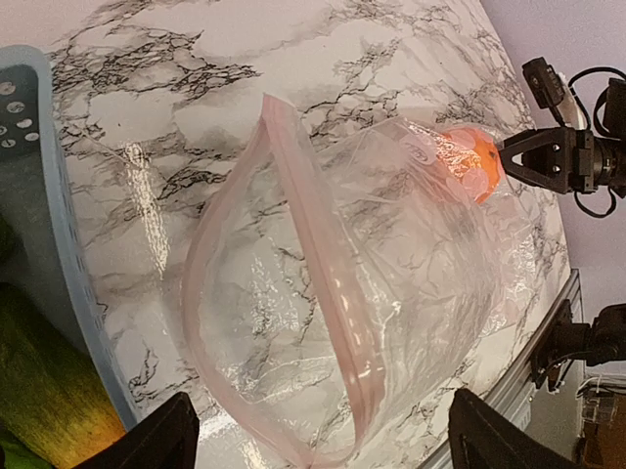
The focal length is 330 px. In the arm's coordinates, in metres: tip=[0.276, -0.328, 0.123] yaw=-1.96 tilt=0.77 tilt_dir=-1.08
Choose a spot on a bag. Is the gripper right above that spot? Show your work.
Bag: pixel (342, 278)
Where the gripper would land: (224, 350)
Offset right in the image ≈ 0.004 m
Offset up in the image ≈ 0.042 m
Image right, in the arm's axes = (cos(yaw), sin(yaw)) = (cos(-1.96), sin(-1.96)) = (-0.379, -0.925)
Image up, in the arm's axes = (-sin(yaw), cos(yaw)) = (0.925, -0.379)
Move = offset right × image right + offset up × image up = 0.004 × (-0.379, -0.925) + 0.042 × (0.925, -0.379) = (0.037, -0.020) m
New position = tip + move = (0.276, -0.328) + (0.037, -0.020) = (0.313, -0.348) m
Length of the move = √(0.037² + (-0.020)²) = 0.042 m
Lined up (within 0.02 m)? 0.042 ≥ 0.02, so no
